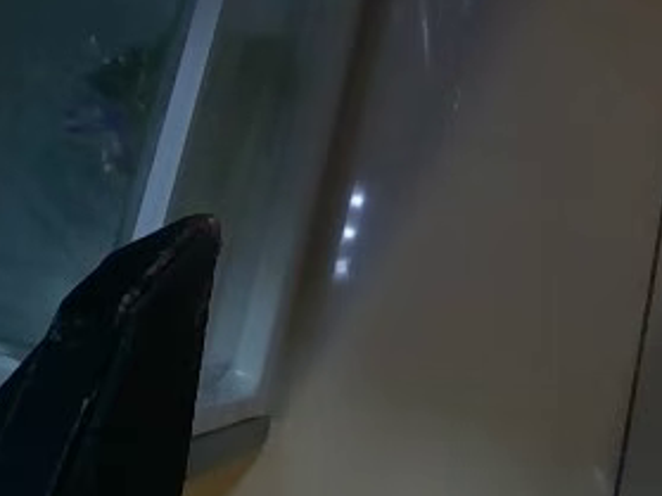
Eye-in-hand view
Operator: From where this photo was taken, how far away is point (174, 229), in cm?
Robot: 10.4 centimeters
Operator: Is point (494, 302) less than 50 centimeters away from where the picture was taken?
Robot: no
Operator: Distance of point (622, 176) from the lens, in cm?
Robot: 70.2 centimeters
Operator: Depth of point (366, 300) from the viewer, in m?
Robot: 0.703 meters
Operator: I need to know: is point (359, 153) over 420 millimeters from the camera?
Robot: yes
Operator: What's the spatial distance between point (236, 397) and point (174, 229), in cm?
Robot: 52.3 centimeters
